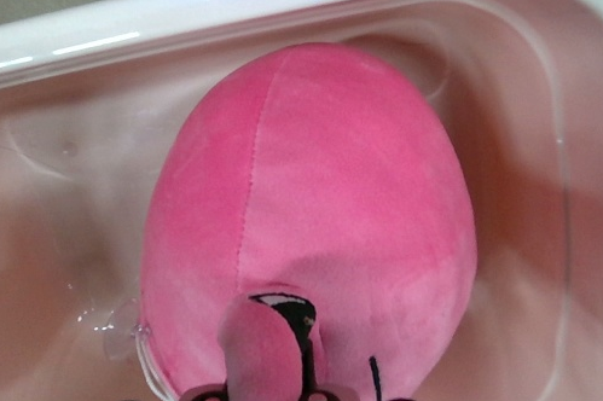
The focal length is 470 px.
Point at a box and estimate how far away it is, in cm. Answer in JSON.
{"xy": [544, 52], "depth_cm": 16.4}
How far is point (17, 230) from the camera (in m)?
0.286
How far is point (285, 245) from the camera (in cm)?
15.3
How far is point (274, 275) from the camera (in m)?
0.151
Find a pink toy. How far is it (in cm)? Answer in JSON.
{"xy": [311, 182], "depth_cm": 15.9}
